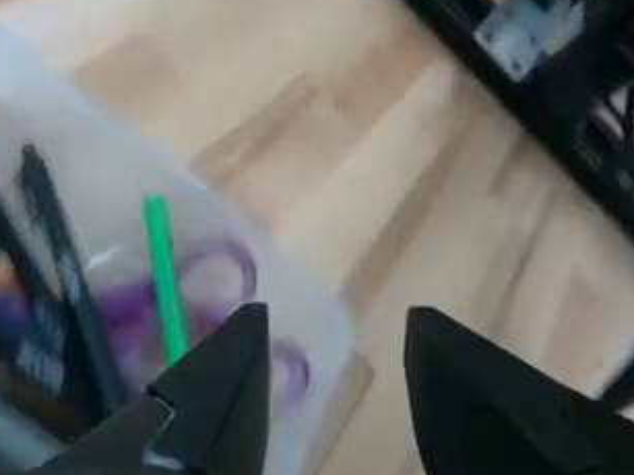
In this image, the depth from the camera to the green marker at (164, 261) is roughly 278 millimeters.
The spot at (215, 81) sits 371 millimeters from the camera.
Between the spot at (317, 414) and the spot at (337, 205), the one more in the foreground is the spot at (317, 414).
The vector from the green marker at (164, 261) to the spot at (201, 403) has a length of 213 millimeters.
